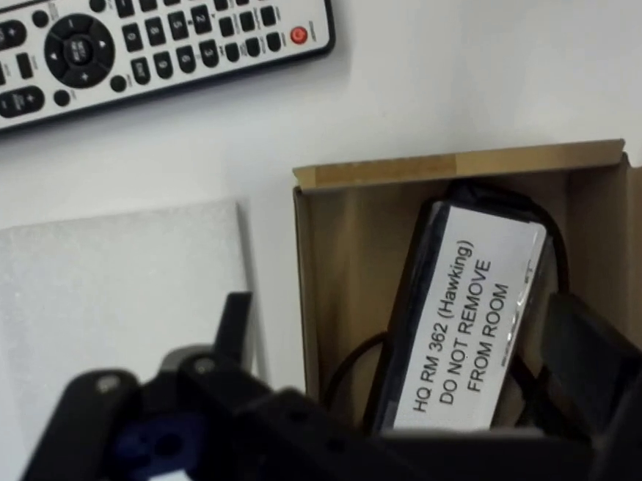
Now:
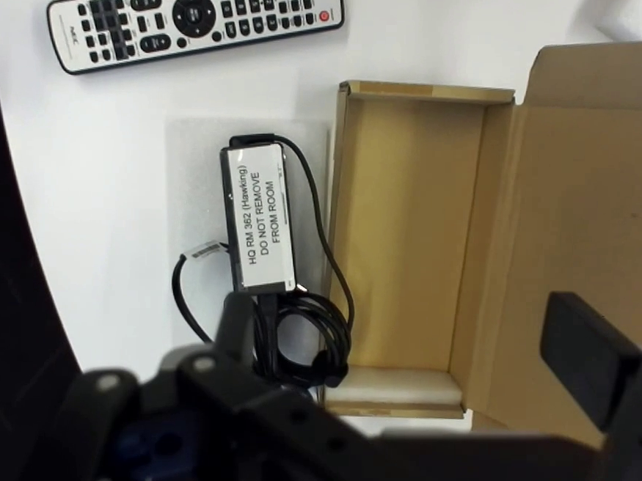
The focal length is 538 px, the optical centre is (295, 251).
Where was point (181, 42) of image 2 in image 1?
[61, 98]
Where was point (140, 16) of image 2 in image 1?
out of view
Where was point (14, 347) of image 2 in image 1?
hidden
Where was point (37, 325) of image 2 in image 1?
hidden
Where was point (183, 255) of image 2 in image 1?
hidden
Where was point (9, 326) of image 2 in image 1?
hidden
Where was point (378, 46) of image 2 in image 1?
[400, 80]
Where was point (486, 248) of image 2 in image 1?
hidden
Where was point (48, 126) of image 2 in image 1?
out of view
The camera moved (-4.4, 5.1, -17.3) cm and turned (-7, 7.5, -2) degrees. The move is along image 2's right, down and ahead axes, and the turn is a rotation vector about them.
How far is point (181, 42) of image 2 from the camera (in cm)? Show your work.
In image 1: (61, 98)
Lens distortion: small
Corrected for the turn = (61, 98) rotated by (7, -7.5, 2) degrees = (-35, -1)
Disparity in x = -35 - 181 = -216 px
Pixels from centre = -35 - 295 = -330 px
Depth = (focal length · move right - pixels from centre · move ahead) / disparity = (538 · (-4.4) - (-330) · (-17.3)) / (-216) = (-2367.2 - 5709) / (-216) = -8076.2 / (-216) = 37.4 cm
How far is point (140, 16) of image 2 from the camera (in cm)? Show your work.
In image 1: out of view, so can't triangulate
Depth ≈ 36.7 cm
